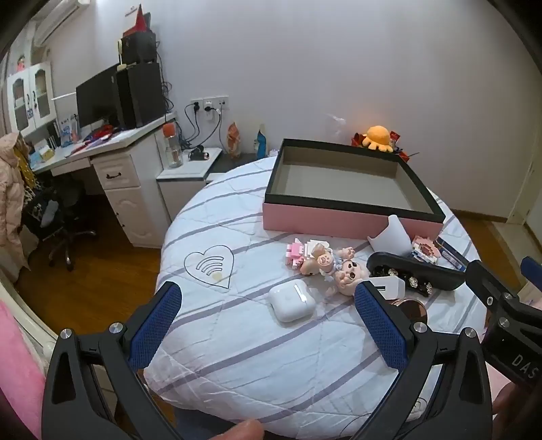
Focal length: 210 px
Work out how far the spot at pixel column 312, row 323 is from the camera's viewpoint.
19.1 cm
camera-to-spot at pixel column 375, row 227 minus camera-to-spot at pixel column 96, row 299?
-62.5 cm
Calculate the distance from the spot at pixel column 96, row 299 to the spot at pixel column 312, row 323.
133.7 cm
